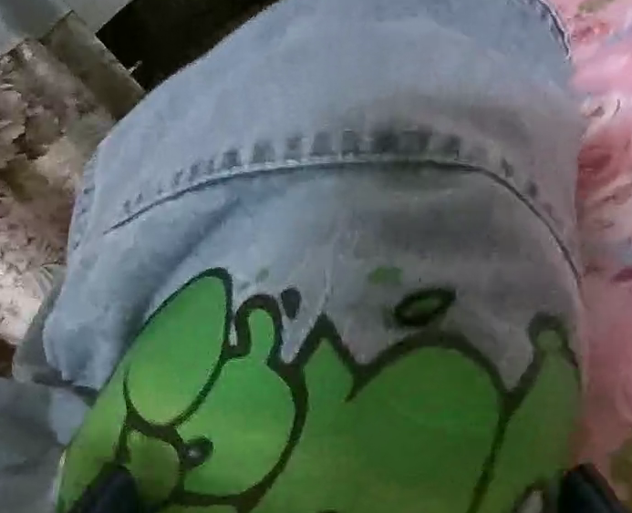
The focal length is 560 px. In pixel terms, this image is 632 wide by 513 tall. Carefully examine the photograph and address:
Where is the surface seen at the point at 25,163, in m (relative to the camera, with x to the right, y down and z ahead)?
(-0.378, -0.128, 0.655)

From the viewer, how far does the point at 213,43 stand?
2.105 ft

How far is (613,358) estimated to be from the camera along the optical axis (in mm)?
136

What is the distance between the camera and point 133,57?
0.666 meters

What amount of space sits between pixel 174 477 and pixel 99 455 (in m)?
0.023

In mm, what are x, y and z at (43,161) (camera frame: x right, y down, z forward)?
(-358, -131, 672)

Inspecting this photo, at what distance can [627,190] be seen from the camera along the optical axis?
0.575 ft

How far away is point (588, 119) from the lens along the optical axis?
0.220m

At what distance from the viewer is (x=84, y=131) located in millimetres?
728

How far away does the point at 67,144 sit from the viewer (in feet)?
2.296

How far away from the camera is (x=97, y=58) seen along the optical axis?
0.886 meters

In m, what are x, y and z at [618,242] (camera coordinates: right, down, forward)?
(0.096, -0.006, 0.161)

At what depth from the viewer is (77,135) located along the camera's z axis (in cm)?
71.4
